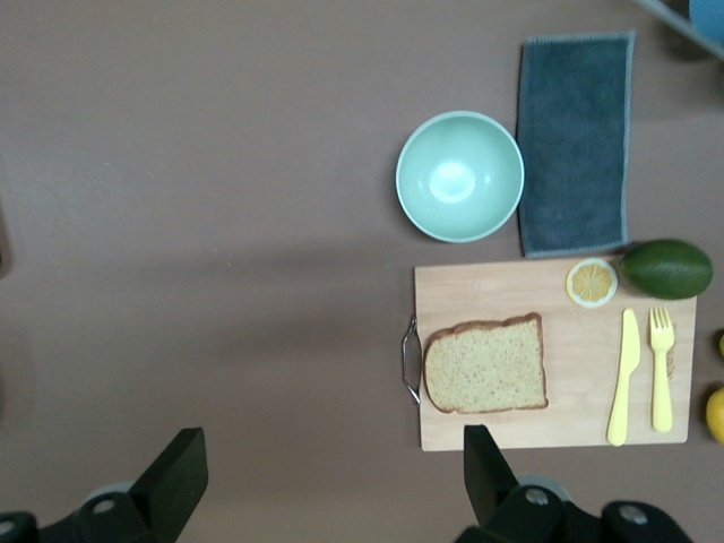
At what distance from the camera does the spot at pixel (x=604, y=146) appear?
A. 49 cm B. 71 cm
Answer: A
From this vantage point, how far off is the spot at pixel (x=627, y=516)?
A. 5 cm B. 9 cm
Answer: B
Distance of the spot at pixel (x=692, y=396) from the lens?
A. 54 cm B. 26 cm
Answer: A
